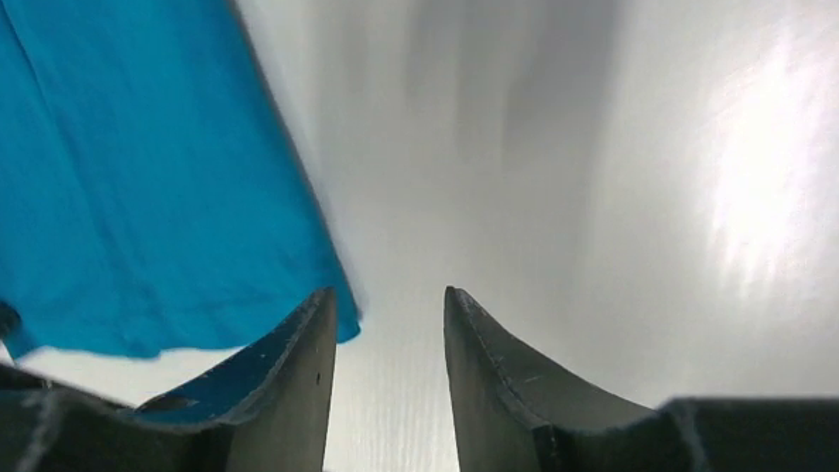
How far would my fingertips travel in a straight line to get to the cloth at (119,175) (cm)? Digits only.
14.9

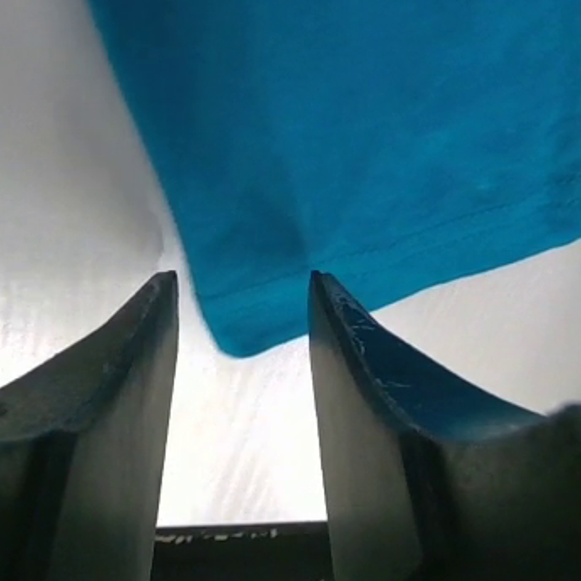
How far would my fingertips travel in a straight line to get to the cloth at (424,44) (cm)? Digits only.
6.9

